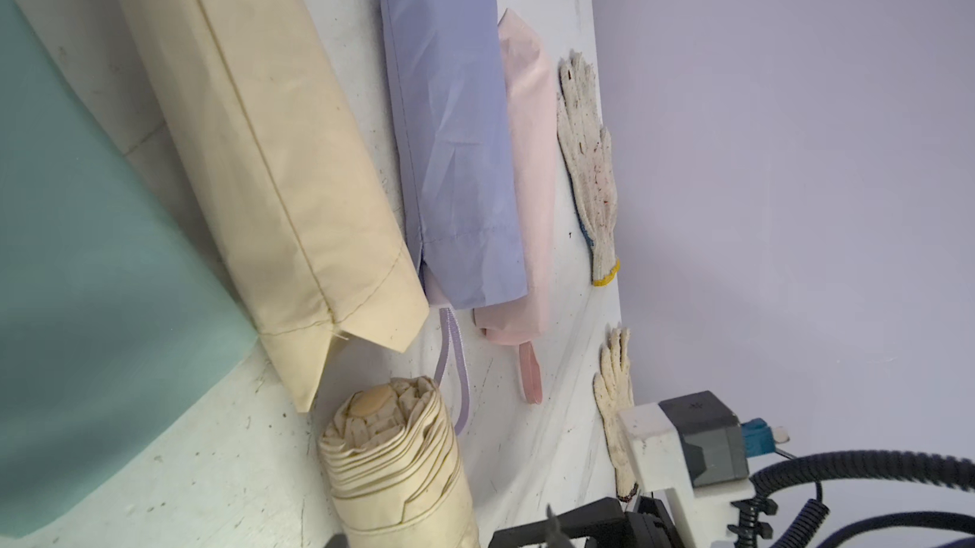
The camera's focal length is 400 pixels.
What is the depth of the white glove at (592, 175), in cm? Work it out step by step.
Actual span: about 22.5 cm
Edge pixels: (566, 60), (615, 273)
Span in pixels = sqrt((615 - 566)^2 + (273 - 60)^2) = 219 px
Depth = focal length * actual span / span in pixels = 400 * 22.5 / 219 = 41.1 cm
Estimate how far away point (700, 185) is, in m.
0.51
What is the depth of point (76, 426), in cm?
9.6
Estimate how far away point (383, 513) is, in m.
0.17
